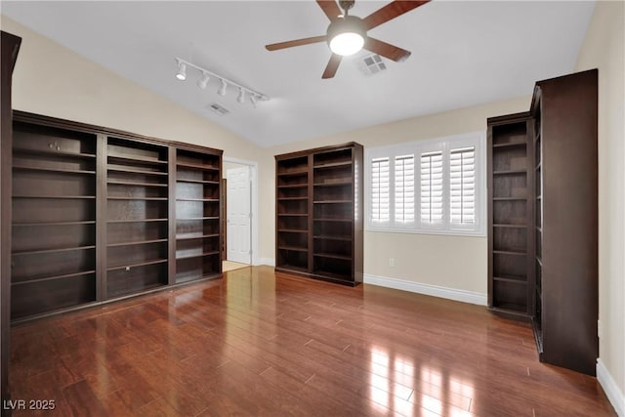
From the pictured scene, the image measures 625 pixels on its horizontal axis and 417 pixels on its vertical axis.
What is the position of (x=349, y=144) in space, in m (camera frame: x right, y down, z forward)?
(0.59, -1.03, 4.18)

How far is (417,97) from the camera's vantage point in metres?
3.36

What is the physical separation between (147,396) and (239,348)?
74 cm

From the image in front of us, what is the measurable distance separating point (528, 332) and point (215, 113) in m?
5.27

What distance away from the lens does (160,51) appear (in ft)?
10.7

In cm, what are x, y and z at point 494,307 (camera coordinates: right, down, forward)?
(217, 117, 311)

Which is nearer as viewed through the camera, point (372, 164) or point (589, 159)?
point (589, 159)

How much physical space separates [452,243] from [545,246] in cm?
147

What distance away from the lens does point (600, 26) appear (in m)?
1.90

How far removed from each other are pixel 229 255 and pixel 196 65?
4.12 meters

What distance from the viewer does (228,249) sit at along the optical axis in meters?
6.20

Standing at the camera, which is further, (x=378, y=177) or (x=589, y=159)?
(x=378, y=177)

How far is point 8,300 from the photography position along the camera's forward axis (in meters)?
1.40

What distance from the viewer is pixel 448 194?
11.6 ft

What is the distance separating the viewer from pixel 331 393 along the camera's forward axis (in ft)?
5.76

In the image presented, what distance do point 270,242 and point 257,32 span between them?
12.9ft

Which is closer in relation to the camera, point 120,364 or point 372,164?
point 120,364

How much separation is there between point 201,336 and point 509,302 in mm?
3515

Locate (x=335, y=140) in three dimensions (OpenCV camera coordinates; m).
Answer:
(0.42, -1.24, 4.75)

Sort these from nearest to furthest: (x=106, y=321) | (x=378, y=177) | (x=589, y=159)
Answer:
(x=589, y=159) → (x=106, y=321) → (x=378, y=177)

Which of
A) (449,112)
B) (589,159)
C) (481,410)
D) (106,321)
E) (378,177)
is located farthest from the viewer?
(378,177)

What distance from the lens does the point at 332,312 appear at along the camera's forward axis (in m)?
3.11

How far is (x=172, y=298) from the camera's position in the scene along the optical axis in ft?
11.9
